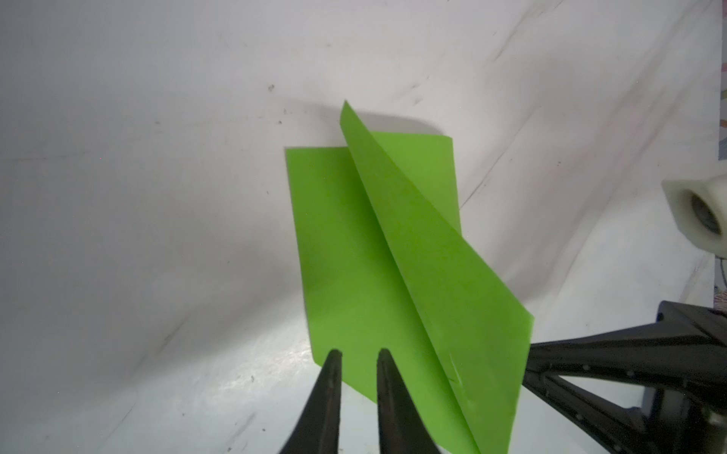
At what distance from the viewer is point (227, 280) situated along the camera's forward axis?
0.110 metres

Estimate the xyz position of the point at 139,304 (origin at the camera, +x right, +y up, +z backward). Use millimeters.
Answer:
(-84, -30, -97)

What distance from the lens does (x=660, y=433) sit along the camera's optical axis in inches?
4.73

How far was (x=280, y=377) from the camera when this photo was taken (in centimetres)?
12.2

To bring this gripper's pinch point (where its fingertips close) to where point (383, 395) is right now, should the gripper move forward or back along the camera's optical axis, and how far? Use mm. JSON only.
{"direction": "back", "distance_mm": 22}

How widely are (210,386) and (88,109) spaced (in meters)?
0.109

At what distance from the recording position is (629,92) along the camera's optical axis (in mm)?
244

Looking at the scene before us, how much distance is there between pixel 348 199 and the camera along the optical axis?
129 mm

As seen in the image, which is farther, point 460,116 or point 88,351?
point 460,116

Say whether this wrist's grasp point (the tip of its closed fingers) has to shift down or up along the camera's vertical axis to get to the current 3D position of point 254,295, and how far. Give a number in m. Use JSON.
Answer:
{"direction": "up", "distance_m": 0.020}

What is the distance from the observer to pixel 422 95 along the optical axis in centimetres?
14.4

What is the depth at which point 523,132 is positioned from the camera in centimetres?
18.2

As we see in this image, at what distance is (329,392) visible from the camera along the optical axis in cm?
7.2

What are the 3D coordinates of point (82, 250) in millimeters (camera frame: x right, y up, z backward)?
(-98, -10, -90)

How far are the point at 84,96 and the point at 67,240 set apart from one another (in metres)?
0.047

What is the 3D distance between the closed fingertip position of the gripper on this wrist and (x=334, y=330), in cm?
3.9

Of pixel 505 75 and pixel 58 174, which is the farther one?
pixel 505 75

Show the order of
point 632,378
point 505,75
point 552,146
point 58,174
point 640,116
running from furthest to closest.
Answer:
point 640,116, point 552,146, point 505,75, point 632,378, point 58,174

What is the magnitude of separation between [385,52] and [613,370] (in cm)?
18.2

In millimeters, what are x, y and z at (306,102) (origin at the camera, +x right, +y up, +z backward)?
(-25, 51, -118)

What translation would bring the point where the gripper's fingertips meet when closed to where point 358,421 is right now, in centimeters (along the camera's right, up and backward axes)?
(0.0, -5.4, -4.8)

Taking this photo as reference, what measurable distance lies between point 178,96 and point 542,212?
0.237m

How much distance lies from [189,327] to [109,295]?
2.9 centimetres

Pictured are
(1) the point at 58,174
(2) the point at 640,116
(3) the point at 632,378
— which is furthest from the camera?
(2) the point at 640,116

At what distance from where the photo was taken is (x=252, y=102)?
0.109 m

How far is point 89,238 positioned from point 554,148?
0.913ft
